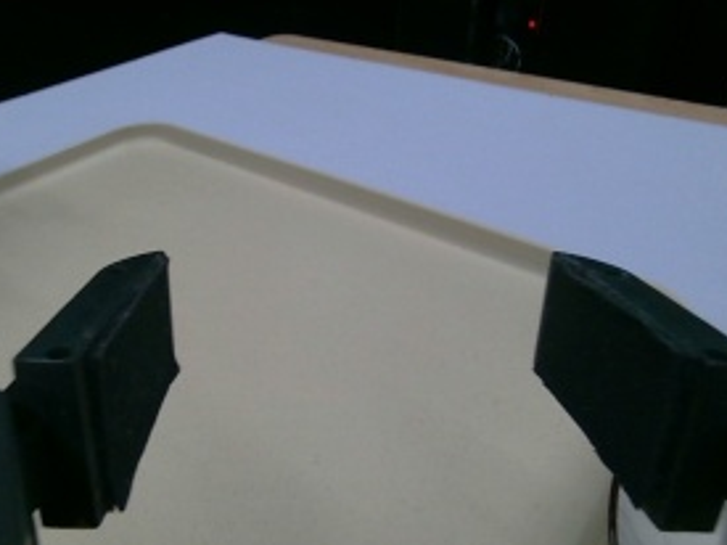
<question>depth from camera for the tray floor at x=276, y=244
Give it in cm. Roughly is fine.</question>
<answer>Approx. 30 centimetres</answer>
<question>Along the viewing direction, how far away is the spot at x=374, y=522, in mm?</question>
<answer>Approx. 175 millimetres</answer>
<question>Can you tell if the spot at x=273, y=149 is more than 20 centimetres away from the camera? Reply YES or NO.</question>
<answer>YES</answer>
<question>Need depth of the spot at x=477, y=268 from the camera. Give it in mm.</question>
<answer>Approx. 277 millimetres</answer>
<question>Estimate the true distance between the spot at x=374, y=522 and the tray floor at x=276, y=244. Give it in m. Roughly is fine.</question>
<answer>Approx. 0.16 metres</answer>
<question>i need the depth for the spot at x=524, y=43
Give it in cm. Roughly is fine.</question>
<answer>Approx. 174 centimetres</answer>
